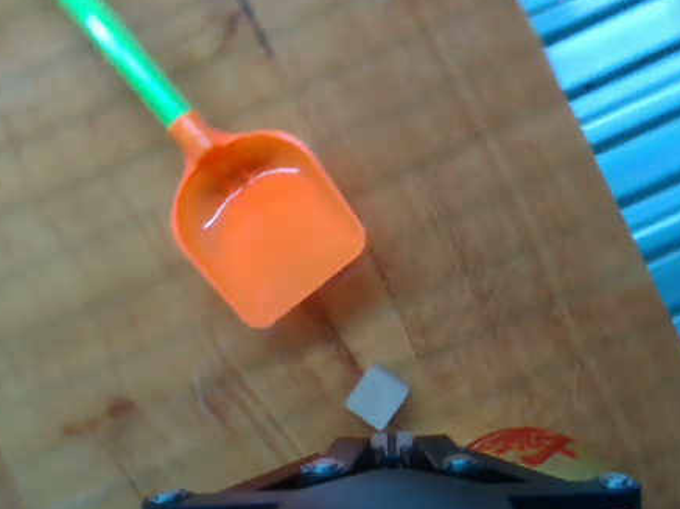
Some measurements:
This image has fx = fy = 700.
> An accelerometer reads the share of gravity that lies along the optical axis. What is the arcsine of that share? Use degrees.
86
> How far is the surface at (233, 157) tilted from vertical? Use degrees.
39
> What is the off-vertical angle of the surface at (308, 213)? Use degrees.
64
